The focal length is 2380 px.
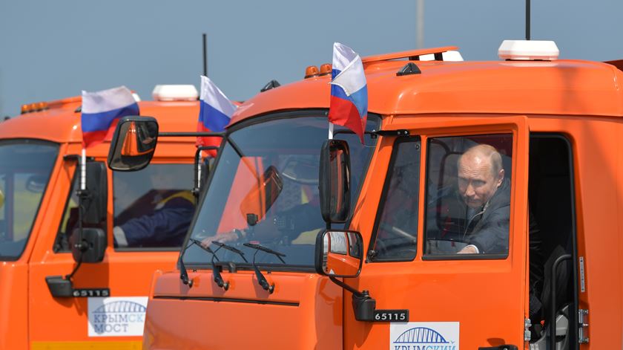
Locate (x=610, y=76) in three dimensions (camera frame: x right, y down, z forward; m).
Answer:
(1.36, -0.45, 10.83)

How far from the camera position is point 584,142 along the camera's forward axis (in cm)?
1064

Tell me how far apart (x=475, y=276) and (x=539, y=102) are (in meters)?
0.93

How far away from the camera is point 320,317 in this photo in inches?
408

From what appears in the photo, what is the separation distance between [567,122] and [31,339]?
704cm

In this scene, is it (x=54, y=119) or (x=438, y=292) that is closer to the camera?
(x=438, y=292)

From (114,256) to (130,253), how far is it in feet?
0.48

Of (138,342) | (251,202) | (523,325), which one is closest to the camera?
(523,325)

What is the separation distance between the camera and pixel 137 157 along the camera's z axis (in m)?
13.9

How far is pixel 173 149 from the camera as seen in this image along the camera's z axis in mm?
18031

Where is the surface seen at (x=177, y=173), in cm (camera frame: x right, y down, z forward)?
(-102, -1, 1806)

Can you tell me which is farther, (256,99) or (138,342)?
(138,342)

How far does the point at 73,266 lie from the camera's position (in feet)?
56.6

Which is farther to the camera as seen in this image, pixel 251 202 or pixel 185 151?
pixel 185 151

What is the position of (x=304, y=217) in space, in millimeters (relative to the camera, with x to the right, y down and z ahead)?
(-33, 200, 11258)

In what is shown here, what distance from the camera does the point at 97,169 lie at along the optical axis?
1625 centimetres

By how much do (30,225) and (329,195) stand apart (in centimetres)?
779

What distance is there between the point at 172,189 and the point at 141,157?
4.14 metres

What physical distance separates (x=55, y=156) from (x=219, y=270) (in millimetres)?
6211

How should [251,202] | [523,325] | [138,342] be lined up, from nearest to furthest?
[523,325] → [251,202] → [138,342]

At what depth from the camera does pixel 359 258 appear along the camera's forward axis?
10320 mm

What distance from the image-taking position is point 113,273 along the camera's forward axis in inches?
681

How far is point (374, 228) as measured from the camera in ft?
34.7
